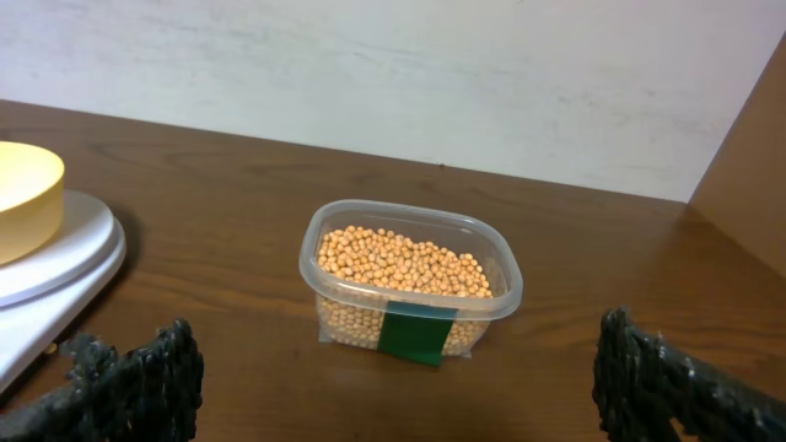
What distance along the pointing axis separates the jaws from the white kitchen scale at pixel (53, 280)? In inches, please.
5.9 inches
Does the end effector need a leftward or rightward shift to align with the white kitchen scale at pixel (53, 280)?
left
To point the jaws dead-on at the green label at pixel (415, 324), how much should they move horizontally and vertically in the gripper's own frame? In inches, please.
0.7 inches to the right, then 4.1 inches down
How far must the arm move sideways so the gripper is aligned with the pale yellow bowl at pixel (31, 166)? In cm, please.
26.9 centimeters to the left
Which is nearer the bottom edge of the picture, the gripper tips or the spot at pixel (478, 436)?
the spot at pixel (478, 436)
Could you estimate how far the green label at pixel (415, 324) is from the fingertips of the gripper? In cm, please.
17.7 centimeters
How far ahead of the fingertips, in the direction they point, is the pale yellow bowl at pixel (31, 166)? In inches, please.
8.3 inches
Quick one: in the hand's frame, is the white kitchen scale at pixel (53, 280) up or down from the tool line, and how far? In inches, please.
3.0 inches down
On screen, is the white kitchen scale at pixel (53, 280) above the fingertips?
yes
